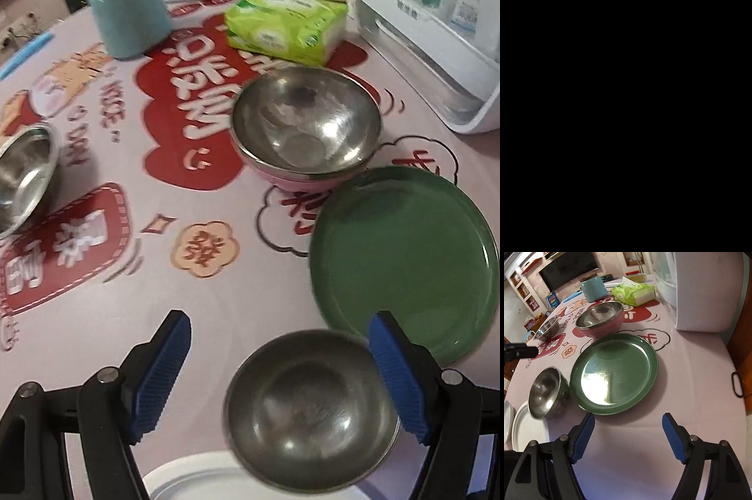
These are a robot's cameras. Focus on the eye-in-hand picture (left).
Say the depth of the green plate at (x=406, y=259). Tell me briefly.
The z-distance from the camera to the green plate at (x=406, y=259) is 22.7 cm.
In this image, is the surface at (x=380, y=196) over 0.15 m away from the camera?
Yes.
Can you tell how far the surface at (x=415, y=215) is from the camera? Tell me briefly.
The camera is separated from the surface at (x=415, y=215) by 23.4 cm.
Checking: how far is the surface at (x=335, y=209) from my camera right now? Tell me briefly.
In camera coordinates, the surface at (x=335, y=209) has a depth of 23.6 cm.
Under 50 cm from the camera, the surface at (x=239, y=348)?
Yes.
